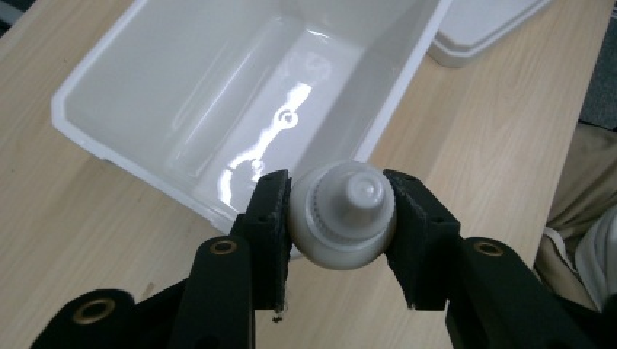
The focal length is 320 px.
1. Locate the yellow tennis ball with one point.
No yellow tennis ball visible
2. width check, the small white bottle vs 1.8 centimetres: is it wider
Yes
